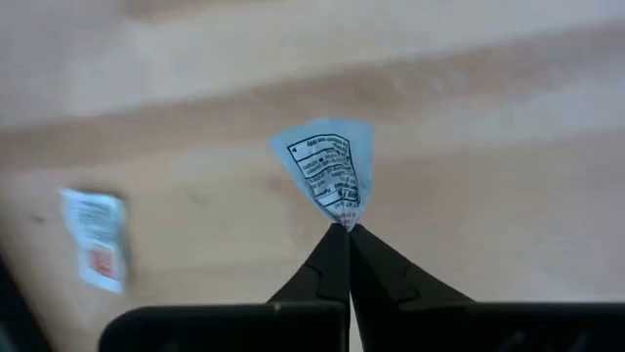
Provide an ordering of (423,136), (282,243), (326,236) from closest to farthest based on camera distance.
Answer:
(326,236) < (423,136) < (282,243)

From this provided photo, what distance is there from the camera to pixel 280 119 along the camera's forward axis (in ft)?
0.501

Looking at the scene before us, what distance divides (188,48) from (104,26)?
42 millimetres

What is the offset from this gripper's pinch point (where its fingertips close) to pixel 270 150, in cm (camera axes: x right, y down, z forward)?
(-3.3, -3.4, 4.9)

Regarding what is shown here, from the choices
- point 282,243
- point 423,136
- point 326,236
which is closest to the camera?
point 326,236

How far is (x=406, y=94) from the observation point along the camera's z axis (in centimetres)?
14.3

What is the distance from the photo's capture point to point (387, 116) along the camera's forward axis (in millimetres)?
147

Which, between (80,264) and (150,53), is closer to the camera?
(150,53)

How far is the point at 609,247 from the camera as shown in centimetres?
15.6

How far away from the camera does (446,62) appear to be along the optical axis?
137 mm

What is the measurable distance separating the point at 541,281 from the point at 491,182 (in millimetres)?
64

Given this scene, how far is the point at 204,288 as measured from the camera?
0.628 feet

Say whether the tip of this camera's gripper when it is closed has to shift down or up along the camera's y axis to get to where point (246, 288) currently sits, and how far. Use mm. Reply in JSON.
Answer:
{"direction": "down", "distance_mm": 46}

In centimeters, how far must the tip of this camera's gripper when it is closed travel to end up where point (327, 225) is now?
6.0

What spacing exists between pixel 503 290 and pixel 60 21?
0.262 meters

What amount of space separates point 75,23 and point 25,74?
1.60 inches

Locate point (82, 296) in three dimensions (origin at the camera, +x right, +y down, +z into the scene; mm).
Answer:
(-152, 77, 205)

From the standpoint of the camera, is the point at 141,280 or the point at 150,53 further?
the point at 141,280

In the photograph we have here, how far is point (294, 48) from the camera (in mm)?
141

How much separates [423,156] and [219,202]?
0.108 metres

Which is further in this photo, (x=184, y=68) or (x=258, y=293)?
(x=258, y=293)

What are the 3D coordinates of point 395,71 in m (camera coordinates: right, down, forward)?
(0.036, -0.048, 0.140)

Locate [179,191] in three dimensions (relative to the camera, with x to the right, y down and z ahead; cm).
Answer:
(-7.4, 0.6, 17.1)

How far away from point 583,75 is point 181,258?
8.66 inches

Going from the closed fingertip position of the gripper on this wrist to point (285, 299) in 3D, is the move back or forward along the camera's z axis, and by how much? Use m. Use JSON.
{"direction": "back", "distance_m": 0.051}

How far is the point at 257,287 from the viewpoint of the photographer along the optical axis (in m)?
0.187

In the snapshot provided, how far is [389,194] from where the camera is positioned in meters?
0.159
